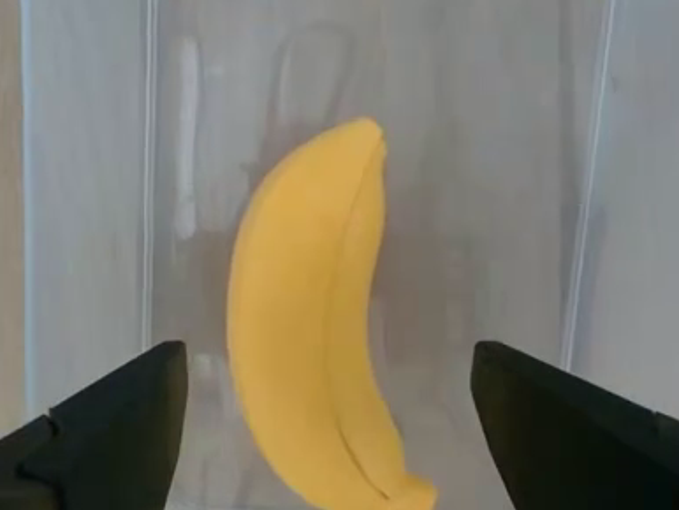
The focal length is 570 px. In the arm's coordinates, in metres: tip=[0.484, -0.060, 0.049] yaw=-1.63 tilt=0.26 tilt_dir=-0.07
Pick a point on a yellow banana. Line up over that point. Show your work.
Yellow banana: at (321, 364)
Spot straight below the gripper: (332, 363)
Error right in the image ≈ -0.002 m
Error up in the image ≈ 0.000 m
Image right, in the arm's axes = (cos(yaw), sin(yaw)) = (cos(-1.63), sin(-1.63)) = (-0.059, -0.998)
Image up, in the arm's axes = (-sin(yaw), cos(yaw)) = (0.998, -0.059)
Move = error right × image right + error up × image up = -0.002 × (-0.059, -0.998) + 0.000 × (0.998, -0.059) = (0.000, 0.002) m
Goal = tip + move = (0.484, -0.060) + (0.000, 0.002) = (0.484, -0.058) m
Distance to move = √(0.000² + 0.002²) = 0.002 m
Lined up before moving (within 0.02 m)? 0.002 < 0.02, so yes
